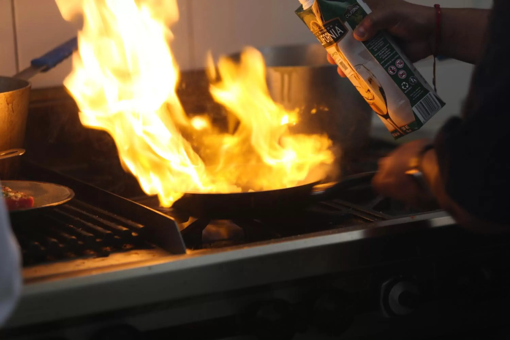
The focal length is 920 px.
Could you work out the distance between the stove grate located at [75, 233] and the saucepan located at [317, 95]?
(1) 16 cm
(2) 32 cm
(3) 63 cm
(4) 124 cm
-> 3
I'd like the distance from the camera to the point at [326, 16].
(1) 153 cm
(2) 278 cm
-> 1
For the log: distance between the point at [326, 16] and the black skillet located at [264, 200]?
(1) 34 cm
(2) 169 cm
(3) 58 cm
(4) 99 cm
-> 1
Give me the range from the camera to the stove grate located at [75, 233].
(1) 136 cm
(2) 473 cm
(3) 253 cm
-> 1
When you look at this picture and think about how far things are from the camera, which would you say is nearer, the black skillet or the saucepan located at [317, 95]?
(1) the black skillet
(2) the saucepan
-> 1
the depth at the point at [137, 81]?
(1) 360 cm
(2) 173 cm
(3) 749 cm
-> 2
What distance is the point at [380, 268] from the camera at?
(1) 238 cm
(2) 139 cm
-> 2
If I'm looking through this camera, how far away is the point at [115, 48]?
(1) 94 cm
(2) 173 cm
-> 2
